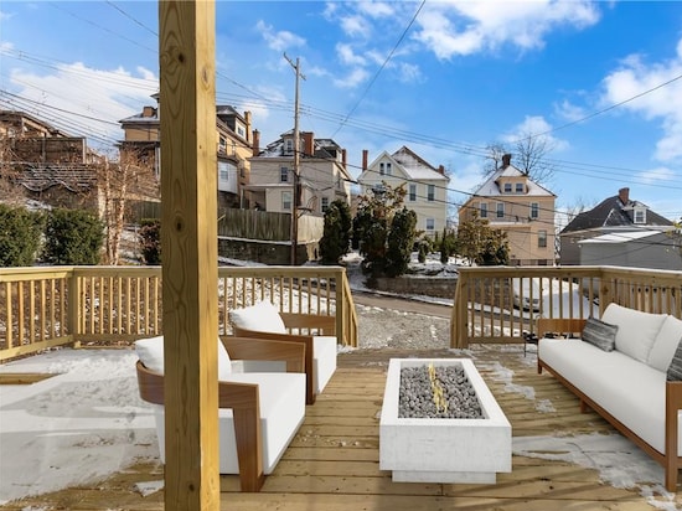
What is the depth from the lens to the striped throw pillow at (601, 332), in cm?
338.1
